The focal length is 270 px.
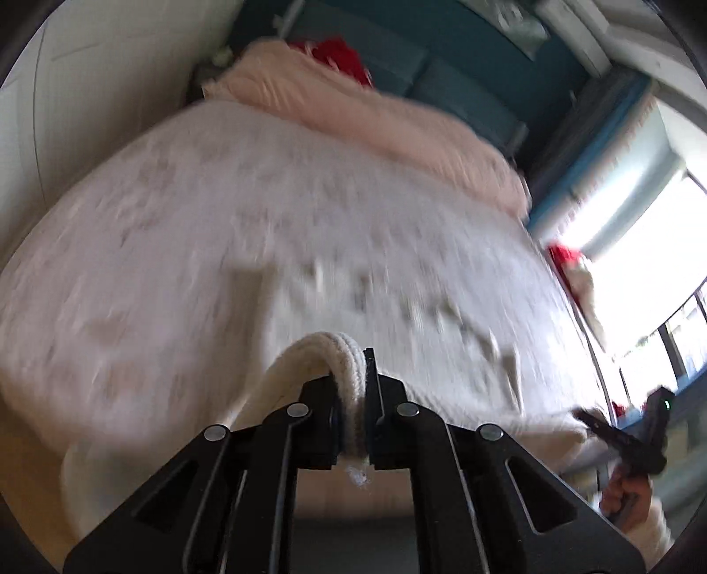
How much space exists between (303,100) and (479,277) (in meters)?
0.828

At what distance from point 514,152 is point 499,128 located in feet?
0.880

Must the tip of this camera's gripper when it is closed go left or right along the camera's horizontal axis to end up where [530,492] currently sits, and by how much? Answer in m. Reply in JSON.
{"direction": "right", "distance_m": 0.045}

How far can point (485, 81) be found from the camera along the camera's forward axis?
4.564 feet

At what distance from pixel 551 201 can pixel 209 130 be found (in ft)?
7.485

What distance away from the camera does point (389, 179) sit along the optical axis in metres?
0.825

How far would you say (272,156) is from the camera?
597 millimetres

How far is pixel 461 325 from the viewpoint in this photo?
0.493 meters

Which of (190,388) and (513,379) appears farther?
(513,379)

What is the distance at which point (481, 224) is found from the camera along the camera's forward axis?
101.8cm

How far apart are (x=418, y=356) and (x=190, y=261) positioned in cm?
35.7

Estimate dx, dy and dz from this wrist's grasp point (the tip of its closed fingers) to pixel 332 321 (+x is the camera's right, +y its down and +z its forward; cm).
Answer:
(-2.7, 0.8, 23.9)

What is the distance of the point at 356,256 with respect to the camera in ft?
1.640

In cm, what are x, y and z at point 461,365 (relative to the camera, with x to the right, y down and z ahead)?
(18.5, 12.8, 42.1)

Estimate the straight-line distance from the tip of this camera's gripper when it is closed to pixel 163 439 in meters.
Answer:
0.224

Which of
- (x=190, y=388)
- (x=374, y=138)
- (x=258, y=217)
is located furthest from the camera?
(x=374, y=138)

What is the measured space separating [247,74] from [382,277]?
91.0 centimetres

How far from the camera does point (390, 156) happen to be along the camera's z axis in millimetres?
992

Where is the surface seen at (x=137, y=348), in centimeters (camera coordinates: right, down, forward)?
(-23.7, 6.5, 22.8)

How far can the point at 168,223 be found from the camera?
0.343 meters

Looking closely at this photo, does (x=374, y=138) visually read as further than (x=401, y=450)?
Yes

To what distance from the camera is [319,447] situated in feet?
0.210

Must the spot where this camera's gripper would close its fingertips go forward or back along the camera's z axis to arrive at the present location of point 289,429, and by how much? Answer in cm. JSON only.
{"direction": "back", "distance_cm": 6.5}

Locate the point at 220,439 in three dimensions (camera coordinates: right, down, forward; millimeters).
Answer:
(-35, 40, 60)

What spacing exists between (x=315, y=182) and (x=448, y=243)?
39.5 cm

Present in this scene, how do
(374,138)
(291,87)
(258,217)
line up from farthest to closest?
(374,138) → (291,87) → (258,217)

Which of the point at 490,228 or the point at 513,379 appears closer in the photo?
the point at 513,379
